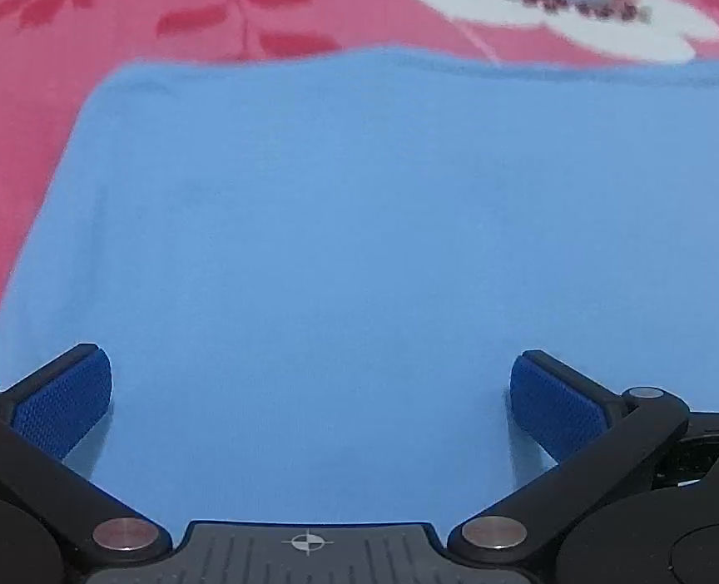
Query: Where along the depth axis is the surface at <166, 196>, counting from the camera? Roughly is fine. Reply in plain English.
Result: Measured from the camera, the surface at <166, 196> is 21 cm away.
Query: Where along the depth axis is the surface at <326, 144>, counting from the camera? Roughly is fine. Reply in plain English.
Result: Measured from the camera, the surface at <326, 144> is 24 cm away.
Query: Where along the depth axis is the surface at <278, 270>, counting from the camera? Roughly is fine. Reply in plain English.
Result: Measured from the camera, the surface at <278, 270> is 19 cm away.
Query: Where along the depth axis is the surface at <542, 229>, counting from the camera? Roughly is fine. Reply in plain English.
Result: Measured from the camera, the surface at <542, 229> is 21 cm away.
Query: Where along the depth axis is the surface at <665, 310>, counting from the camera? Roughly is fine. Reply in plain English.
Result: Measured from the camera, the surface at <665, 310> is 19 cm away.
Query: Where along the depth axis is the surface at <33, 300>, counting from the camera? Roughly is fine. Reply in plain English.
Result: Measured from the camera, the surface at <33, 300> is 17 cm away.
